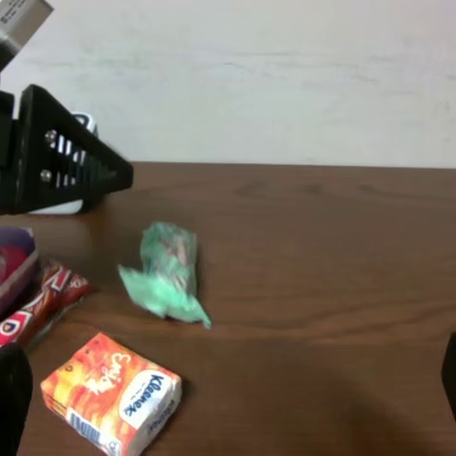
If you tore the picture into two strips with a vertical tear separating the red snack packet at [63, 285] from the pale green packet at [160, 286], which strip would the pale green packet at [160, 286] be on, the left or right strip?
right
Scanning the image from right to left, is the pale green packet at [160, 286] passed before the red snack packet at [63, 285]?
yes
